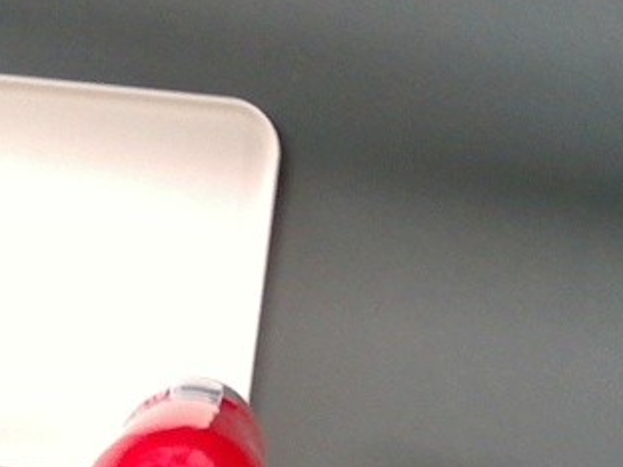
Input: Does the point at (426, 28) fall at a range of less than 29 cm from the camera? Yes or no?
Output: No.
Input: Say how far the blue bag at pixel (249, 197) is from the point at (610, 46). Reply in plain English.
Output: There isn't a blue bag in this view.
Input: Is the point at (388, 434) less than 40 cm from the camera? Yes or no?
Output: No.
Input: Estimate the distance from the camera to the tray at pixel (0, 292). Reply in plain English.
Output: About 49.6 cm from the camera.
